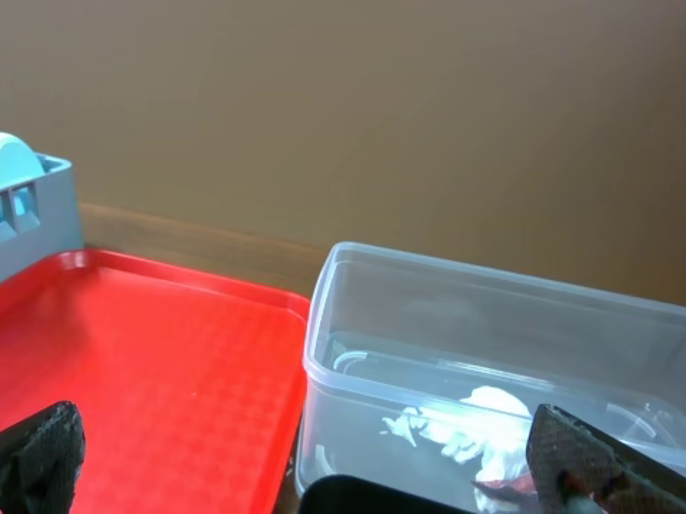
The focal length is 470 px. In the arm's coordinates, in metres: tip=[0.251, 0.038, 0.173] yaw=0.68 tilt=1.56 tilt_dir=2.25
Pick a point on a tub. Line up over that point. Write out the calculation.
Tub: at (496, 357)
Spot straight below the gripper: below the image
Gap right in the image ≈ 0.192 m
Gap up in the image ≈ 0.265 m
Image right, in the arm's axes = (cos(yaw), sin(yaw)) = (cos(0.68), sin(0.68)) = (0.778, 0.629)
Image up, in the arm's axes = (-sin(yaw), cos(yaw)) = (-0.629, 0.778)
Move = gap right × image right + gap up × image up = 0.192 × (0.778, 0.629) + 0.265 × (-0.629, 0.778) = (-0.017, 0.327) m
Goal = tip + move = (0.251, 0.038) + (-0.017, 0.327) = (0.234, 0.365) m
Distance to move = √((-0.017)² + 0.327²) = 0.327 m
Lined up already (within 0.02 m)? 0.327 ≥ 0.02, so no
